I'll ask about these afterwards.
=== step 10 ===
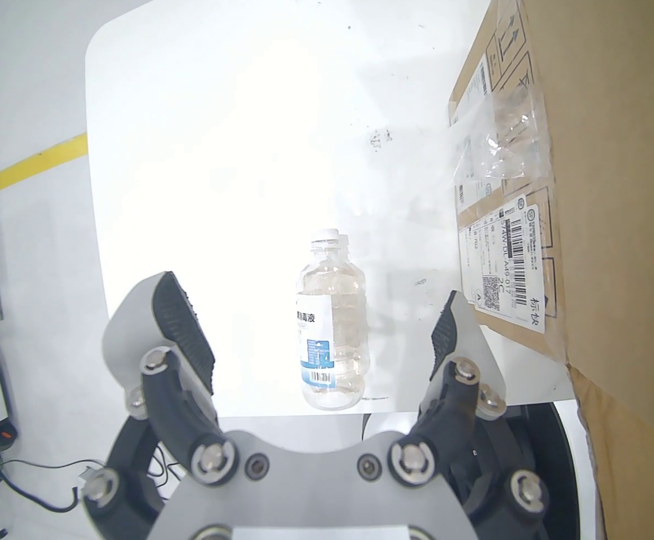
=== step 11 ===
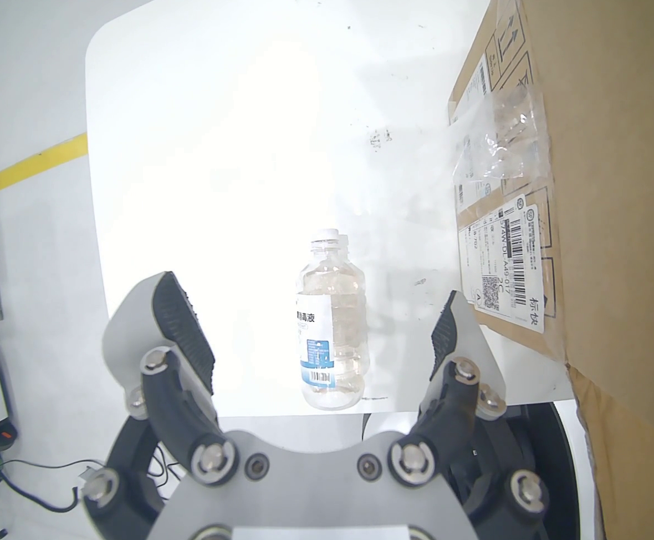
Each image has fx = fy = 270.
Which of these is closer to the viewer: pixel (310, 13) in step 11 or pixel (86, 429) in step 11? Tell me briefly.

Going with pixel (310, 13) in step 11.

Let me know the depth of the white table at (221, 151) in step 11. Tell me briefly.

About 333 mm from the camera.

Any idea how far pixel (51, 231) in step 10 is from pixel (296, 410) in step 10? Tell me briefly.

Looks like 1699 mm.

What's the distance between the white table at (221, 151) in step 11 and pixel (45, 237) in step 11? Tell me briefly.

It's about 1610 mm.

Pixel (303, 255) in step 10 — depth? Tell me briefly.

320 mm.

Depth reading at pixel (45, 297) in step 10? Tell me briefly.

Maybe 1231 mm.

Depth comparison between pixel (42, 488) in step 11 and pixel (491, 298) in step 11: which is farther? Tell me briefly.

That's pixel (42, 488) in step 11.

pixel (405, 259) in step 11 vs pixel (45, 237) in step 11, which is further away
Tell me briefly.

Pixel (45, 237) in step 11 is the more distant one.

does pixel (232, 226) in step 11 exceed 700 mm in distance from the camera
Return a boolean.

False

